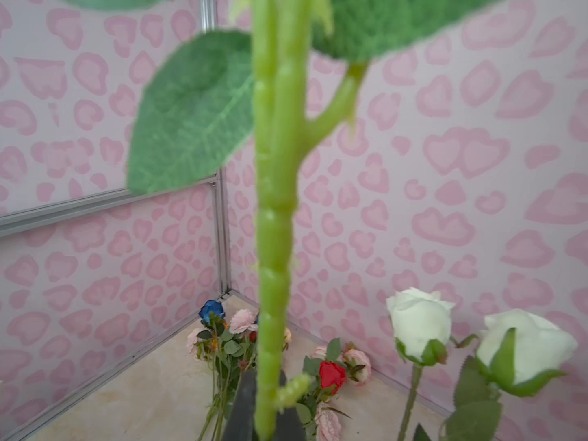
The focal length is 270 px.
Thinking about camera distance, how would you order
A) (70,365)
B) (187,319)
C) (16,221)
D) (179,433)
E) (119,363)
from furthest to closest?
(187,319)
(119,363)
(70,365)
(179,433)
(16,221)

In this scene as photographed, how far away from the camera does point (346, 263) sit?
0.684 m

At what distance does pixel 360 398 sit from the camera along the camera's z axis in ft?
2.035

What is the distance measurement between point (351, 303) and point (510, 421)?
0.350 meters

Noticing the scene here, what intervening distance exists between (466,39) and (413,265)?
377 mm

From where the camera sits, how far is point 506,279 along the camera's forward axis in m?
0.519

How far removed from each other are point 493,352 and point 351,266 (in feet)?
1.503

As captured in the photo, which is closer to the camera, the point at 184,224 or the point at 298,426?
the point at 298,426

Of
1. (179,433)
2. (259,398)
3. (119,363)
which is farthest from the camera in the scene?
(119,363)

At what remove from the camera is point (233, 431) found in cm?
6.4

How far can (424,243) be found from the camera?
0.578 meters

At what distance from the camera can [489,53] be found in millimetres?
464

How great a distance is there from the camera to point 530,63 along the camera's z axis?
0.445 m

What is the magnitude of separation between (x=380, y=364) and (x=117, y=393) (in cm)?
63.1

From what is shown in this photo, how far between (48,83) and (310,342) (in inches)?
31.89

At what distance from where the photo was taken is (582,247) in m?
0.460

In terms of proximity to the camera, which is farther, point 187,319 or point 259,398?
point 187,319

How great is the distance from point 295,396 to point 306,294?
2.364 ft

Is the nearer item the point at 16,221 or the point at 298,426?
the point at 298,426

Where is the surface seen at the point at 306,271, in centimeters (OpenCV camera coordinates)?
(2.9, 13.3, 75.8)

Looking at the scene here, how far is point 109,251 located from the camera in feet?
2.019

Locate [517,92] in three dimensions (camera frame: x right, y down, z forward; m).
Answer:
(0.328, -0.178, 0.458)

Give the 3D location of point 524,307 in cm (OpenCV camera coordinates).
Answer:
(39.0, 14.2, 51.5)
